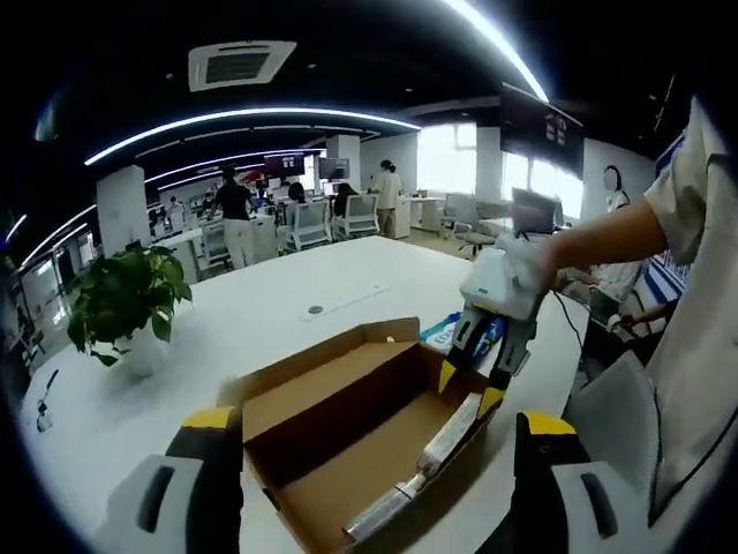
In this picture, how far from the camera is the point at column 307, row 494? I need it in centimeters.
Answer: It's about 22.1 centimeters away.
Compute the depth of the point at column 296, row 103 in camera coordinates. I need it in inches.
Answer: 114.7 inches.
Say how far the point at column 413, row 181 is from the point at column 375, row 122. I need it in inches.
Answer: Estimated: 67.2 inches.
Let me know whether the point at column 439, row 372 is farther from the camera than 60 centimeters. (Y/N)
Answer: N.
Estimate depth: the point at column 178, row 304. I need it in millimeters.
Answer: 671 millimeters, roughly.
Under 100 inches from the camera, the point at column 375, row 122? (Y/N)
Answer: N.
